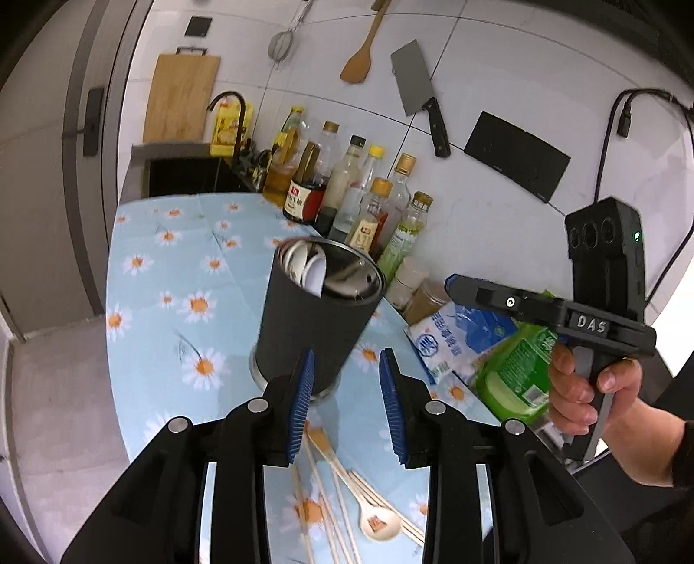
Input: Are the camera and the spot at <312, 284> separated by more than 400 mm?
Output: no
Input: Now determine: the cutting board at <182, 100> or the blue-white bag at <456, 343>, which is farther from the camera?
Output: the cutting board
Input: In terms of distance from the camera, does the dark round utensil holder at <312, 321> exceed the green bottle at <516, 373>?
Output: no
Input: Depth-wise, the spot at <194, 189> or the daisy-print tablecloth at <174, 269>: which comes first?
Output: the daisy-print tablecloth at <174, 269>
Input: The cleaver at <417, 87> — depth?
Output: approximately 408 mm
